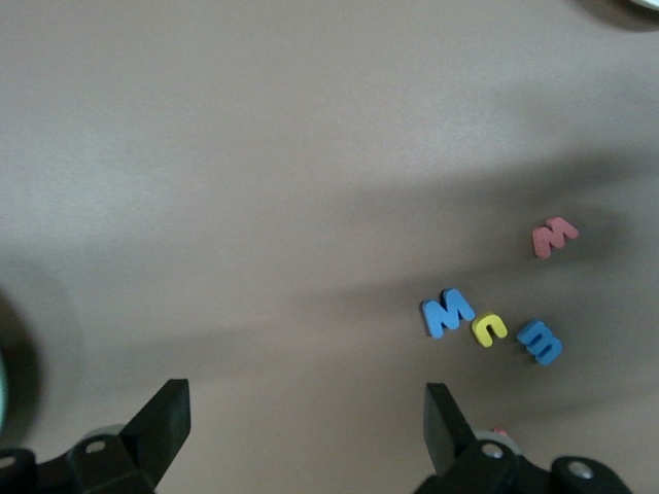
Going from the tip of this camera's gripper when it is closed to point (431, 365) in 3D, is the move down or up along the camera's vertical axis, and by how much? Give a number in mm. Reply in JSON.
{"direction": "down", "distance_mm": 34}

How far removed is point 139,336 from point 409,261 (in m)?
0.218

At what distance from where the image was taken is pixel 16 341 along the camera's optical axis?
298 millimetres

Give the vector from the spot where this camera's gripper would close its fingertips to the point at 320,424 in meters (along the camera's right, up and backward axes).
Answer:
(0.000, -0.082, -0.168)

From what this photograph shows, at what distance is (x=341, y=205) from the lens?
1.008 ft

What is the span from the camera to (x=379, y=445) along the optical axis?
341 millimetres

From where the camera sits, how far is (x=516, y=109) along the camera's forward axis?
0.310m

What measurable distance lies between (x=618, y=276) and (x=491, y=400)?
153 millimetres

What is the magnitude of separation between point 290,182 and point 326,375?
158 millimetres

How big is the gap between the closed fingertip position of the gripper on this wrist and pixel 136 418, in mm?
67

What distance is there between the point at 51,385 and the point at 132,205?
15.5 cm

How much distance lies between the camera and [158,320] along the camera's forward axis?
1.006 feet

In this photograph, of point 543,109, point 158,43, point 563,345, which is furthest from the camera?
point 563,345

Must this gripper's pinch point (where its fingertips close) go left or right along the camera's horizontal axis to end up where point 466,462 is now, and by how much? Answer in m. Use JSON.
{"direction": "right", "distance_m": 0.044}

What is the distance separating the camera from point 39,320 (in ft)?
0.977

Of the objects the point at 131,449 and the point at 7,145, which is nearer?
the point at 131,449

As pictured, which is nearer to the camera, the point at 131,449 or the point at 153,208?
the point at 131,449

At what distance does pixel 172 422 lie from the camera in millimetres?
135

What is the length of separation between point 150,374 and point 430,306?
0.748 ft

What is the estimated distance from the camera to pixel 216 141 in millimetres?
292

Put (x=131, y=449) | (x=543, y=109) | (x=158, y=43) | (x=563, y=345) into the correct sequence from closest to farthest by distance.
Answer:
(x=131, y=449)
(x=158, y=43)
(x=543, y=109)
(x=563, y=345)

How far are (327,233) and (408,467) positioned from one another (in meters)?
0.218

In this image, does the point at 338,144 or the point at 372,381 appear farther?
the point at 372,381

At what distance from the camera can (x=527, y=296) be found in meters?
0.334

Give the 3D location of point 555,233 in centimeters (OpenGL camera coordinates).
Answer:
(18.0, 1.5, -32.1)

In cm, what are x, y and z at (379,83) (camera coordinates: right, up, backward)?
(3.5, 12.5, -29.7)

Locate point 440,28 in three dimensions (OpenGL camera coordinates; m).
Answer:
(0.080, 0.166, -0.295)
